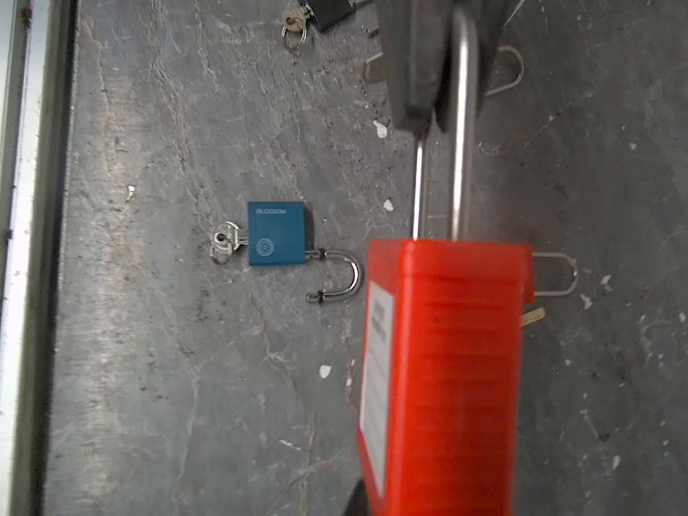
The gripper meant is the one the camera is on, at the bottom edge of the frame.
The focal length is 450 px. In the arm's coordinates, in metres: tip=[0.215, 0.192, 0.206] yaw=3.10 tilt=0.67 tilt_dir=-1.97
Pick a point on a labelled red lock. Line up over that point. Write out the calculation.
Labelled red lock: pixel (449, 292)
Going straight down, the gripper lands at: (401, 500)
Gap right in the picture ≈ -0.003 m
Gap up in the picture ≈ 0.039 m
Picture right, in the arm's axes = (cos(yaw), sin(yaw)) = (cos(3.10), sin(3.10)) = (-0.999, 0.042)
Picture up, in the arm's axes = (-sin(yaw), cos(yaw)) = (-0.042, -0.999)
Move = gap right × picture right + gap up × picture up = -0.003 × (-0.999, 0.042) + 0.039 × (-0.042, -0.999) = (0.001, -0.039) m
Goal = tip + move = (0.215, 0.192) + (0.001, -0.039) = (0.216, 0.153) m
Length of the move = √(0.001² + (-0.039)²) = 0.039 m
Lined up before moving (within 0.02 m)? 0.039 ≥ 0.02, so no
